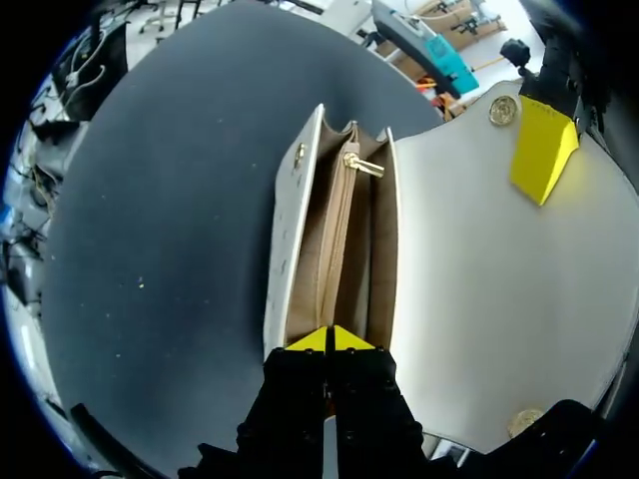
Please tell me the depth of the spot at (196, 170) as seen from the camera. 16.8 cm.
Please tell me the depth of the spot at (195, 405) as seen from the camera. 13.4 cm.
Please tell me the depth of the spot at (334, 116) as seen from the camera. 27.1 cm.
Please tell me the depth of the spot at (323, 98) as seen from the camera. 26.5 cm.
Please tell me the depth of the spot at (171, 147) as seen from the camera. 15.2 cm.
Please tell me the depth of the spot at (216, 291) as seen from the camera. 17.0 cm.
